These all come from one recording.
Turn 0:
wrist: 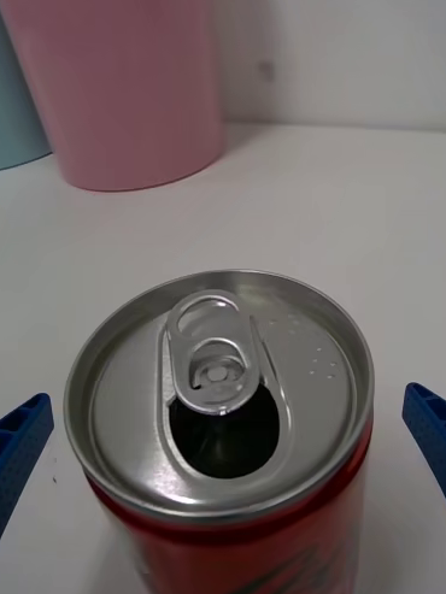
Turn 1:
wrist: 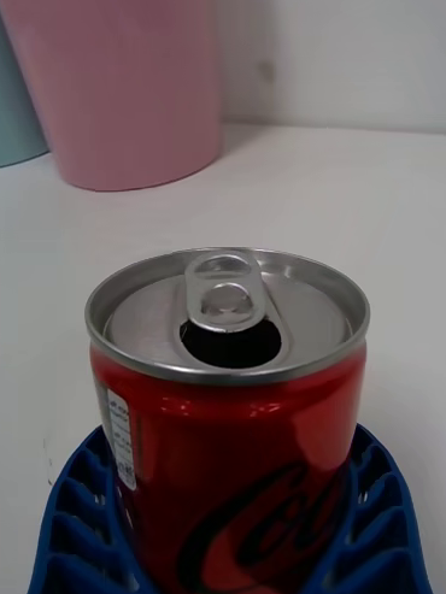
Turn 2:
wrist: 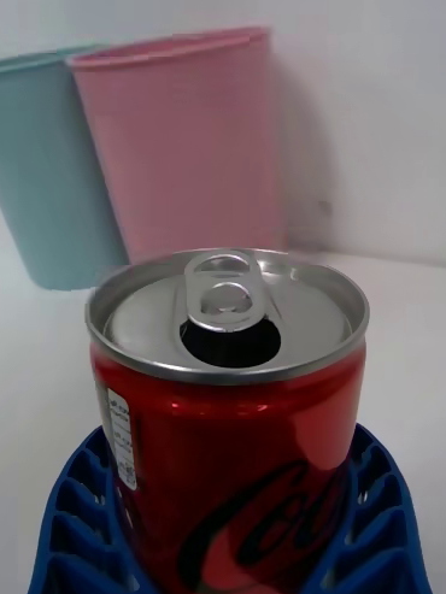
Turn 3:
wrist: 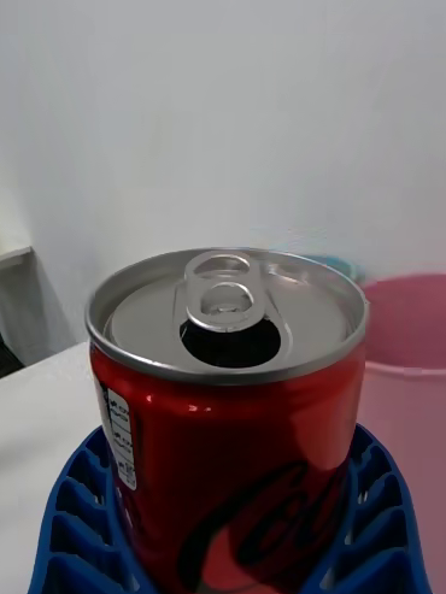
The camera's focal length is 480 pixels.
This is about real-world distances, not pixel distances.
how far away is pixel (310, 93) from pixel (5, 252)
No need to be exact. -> It comes to 145 centimetres.
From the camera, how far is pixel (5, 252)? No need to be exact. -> Close to 164 centimetres.
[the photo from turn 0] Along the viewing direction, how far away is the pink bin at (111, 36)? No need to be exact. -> Around 30 centimetres.
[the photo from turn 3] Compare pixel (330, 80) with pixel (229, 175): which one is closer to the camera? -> Pixel (330, 80), by the look of it.
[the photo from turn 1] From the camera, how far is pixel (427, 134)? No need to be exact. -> Somewhere near 40 centimetres.
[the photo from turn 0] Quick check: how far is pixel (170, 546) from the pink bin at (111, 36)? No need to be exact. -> Estimated: 31 centimetres.
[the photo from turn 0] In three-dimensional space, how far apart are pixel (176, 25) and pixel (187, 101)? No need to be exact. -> The distance is about 5 centimetres.
